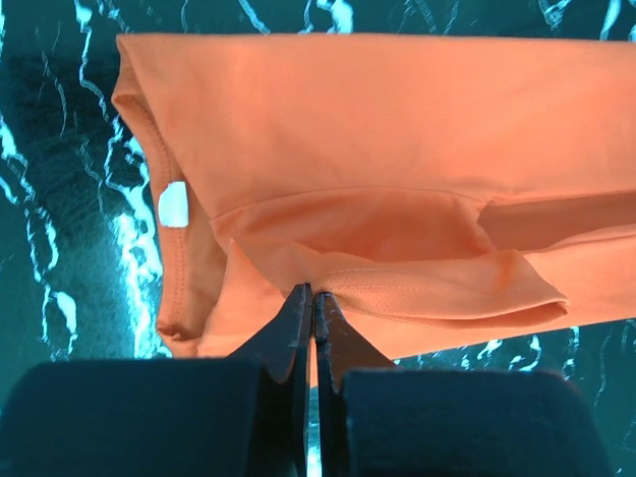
Compute the depth of the surface at column 281, row 133 in camera coordinates. (Unit: centimetres)
22.4 centimeters

the camera and the surface at column 329, row 363 less than 13 centimeters apart? Yes or no?
yes

depth of the surface at column 511, row 229
(Unit: centimetres)
25.8 centimeters

